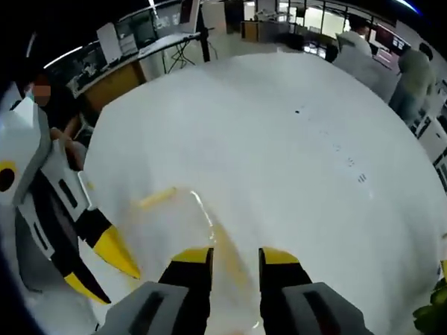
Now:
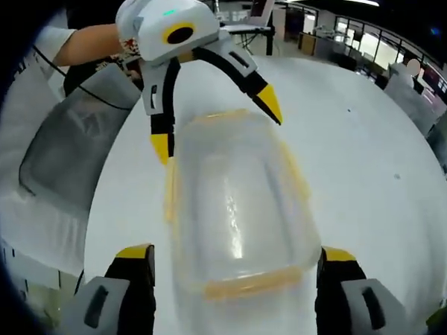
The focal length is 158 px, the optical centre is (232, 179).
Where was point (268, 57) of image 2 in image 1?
[205, 66]
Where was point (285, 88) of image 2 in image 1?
[223, 106]
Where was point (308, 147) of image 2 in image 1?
[252, 185]
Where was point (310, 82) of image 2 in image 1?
[251, 86]
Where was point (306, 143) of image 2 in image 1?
[250, 181]
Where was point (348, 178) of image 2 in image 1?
[303, 208]
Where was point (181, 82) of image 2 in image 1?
[119, 128]
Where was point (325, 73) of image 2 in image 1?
[268, 67]
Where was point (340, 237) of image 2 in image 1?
hidden
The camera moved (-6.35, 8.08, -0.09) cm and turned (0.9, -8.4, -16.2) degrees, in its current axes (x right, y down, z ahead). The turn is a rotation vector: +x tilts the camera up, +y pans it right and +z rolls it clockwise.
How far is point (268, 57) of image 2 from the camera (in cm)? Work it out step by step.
Same point in image 1: (205, 66)
Lens distortion: too large to triangulate
Estimated depth ~ 54.5 cm
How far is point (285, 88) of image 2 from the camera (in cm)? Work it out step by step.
Same point in image 1: (223, 106)
Lens distortion: too large to triangulate
Estimated depth ~ 35.3 cm
